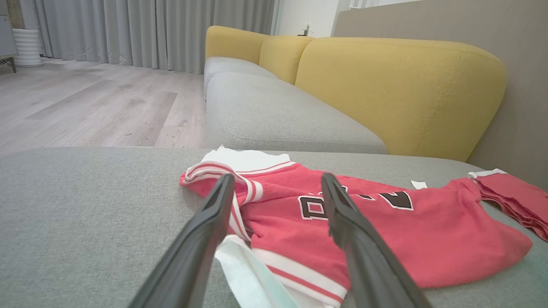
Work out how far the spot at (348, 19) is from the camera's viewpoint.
154.9 centimeters
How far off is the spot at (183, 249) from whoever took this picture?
6.4 centimeters
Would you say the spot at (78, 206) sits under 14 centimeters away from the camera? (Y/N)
N
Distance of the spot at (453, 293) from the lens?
18.4 centimeters
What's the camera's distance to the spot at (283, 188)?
21.7 centimeters
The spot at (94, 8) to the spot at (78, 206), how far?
367.2 centimeters
